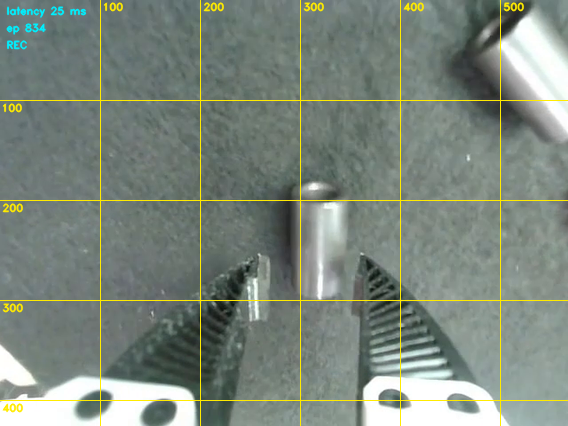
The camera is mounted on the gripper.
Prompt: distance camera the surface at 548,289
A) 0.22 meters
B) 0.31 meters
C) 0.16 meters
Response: C)

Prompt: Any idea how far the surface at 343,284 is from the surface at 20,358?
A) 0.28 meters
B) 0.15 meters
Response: B)

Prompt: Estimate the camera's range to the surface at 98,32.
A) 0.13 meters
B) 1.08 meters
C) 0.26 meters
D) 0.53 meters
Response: A)

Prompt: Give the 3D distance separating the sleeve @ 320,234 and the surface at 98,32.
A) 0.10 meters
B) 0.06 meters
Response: A)

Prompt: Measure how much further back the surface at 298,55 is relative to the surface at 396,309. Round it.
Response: 0.02 meters.

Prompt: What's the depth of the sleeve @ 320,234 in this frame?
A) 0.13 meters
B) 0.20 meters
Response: A)

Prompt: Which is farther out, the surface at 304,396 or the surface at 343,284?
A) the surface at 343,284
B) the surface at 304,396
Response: B)

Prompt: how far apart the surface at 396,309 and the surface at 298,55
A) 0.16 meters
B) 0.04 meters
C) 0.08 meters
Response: C)

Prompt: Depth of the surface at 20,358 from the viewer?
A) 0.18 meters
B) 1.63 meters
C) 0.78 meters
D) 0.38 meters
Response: A)

